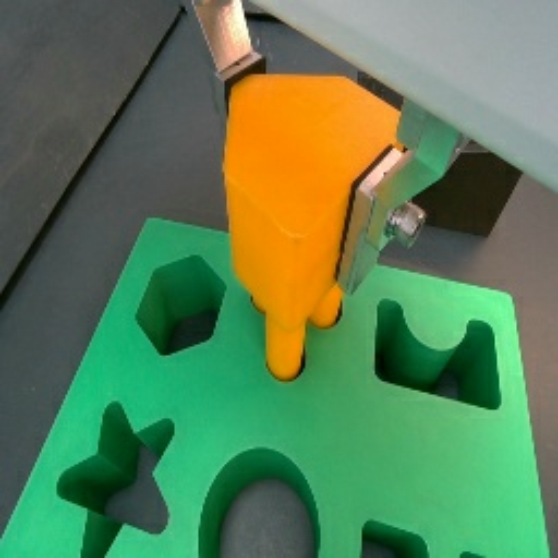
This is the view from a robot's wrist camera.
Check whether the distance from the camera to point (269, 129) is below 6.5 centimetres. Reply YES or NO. NO.
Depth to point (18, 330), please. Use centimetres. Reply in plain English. Point (18, 330) lies at roughly 25.6 centimetres from the camera.
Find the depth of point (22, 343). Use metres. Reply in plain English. Measured from the camera, point (22, 343) is 0.251 metres away.
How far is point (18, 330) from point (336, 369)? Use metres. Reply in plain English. The straight-line distance between point (18, 330) and point (336, 369) is 0.239 metres.
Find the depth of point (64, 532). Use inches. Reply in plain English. Looking through the camera, point (64, 532) is about 5.9 inches away.
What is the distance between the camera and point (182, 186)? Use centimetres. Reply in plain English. In this image, the depth of point (182, 186) is roughly 31.5 centimetres.
